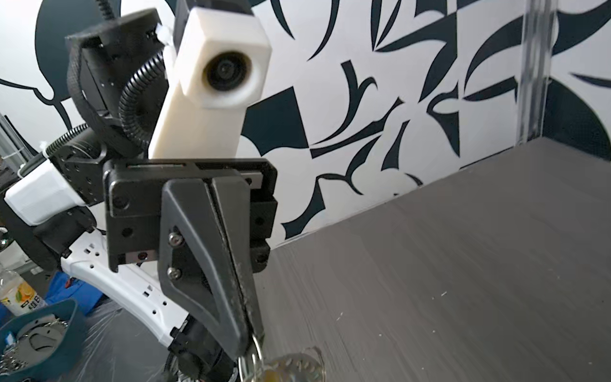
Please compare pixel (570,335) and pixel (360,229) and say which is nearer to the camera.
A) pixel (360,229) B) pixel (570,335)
B
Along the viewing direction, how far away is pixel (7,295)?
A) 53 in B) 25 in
B
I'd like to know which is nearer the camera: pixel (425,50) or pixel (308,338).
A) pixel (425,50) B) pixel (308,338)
B
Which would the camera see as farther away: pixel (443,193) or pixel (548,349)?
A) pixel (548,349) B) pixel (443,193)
B
